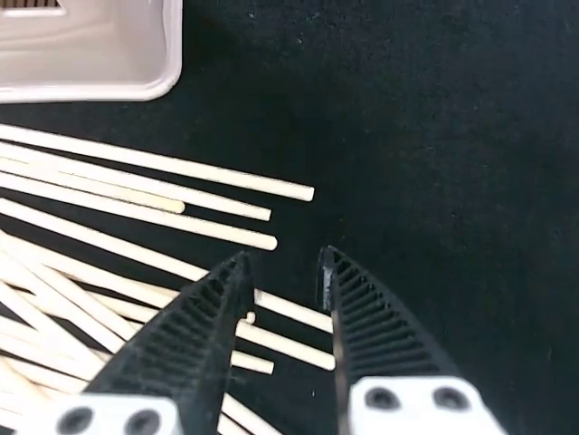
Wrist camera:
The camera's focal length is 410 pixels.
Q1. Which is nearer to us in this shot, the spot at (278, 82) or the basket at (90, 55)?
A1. basket at (90, 55)

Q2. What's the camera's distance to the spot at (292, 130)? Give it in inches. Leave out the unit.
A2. 7.5

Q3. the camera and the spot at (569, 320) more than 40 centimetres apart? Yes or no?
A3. no

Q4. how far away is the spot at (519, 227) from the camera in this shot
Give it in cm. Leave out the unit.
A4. 18.2

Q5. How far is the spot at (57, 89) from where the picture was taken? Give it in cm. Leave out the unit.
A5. 18.5

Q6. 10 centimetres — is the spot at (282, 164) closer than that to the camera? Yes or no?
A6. no

